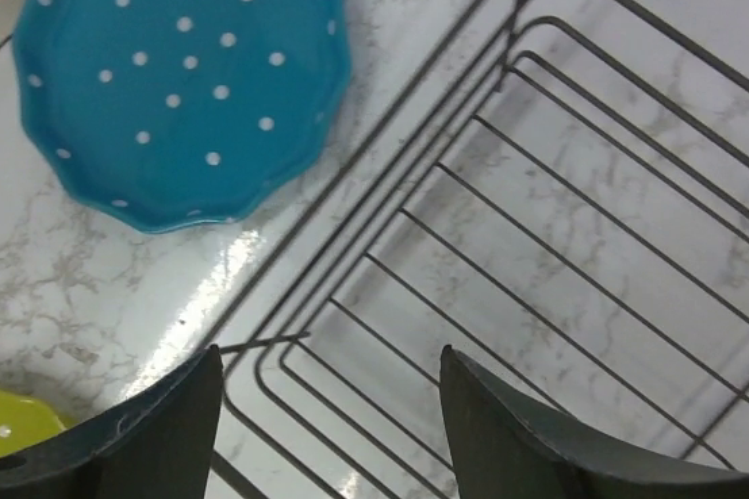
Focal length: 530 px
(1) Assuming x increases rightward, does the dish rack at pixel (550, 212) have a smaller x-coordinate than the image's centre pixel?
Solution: No
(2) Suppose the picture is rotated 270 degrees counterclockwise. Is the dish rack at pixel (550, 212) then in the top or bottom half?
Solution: Bottom
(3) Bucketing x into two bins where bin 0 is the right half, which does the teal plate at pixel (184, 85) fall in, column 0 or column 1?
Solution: Column 1
